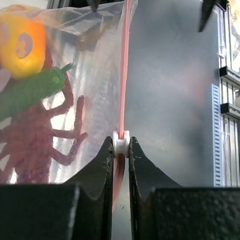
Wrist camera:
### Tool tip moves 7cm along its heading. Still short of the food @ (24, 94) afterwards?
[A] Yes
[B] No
[A] Yes

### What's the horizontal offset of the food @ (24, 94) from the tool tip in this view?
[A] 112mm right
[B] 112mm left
[B] 112mm left

